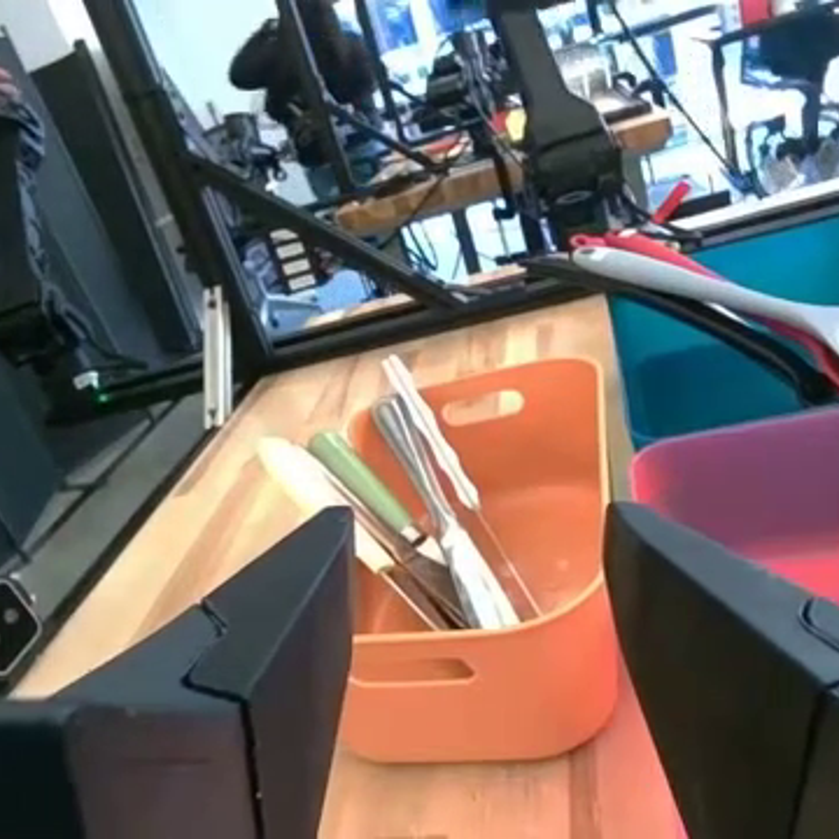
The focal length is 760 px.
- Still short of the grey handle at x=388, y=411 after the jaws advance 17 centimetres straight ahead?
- Yep.
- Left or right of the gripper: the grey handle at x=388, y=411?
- For the grey handle at x=388, y=411, it's left.
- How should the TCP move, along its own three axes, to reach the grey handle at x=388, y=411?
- It's 3.0 centimetres to the left, 9.1 centimetres down and 29.7 centimetres forward in the gripper's frame.
